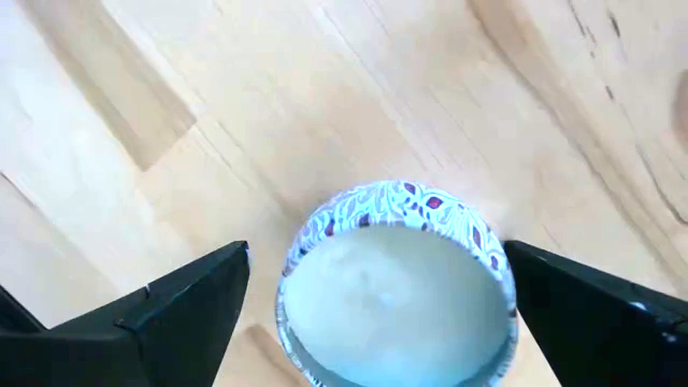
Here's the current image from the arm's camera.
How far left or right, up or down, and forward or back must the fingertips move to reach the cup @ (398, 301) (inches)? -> 0.1 in right, then 0.3 in down, then 0.5 in back
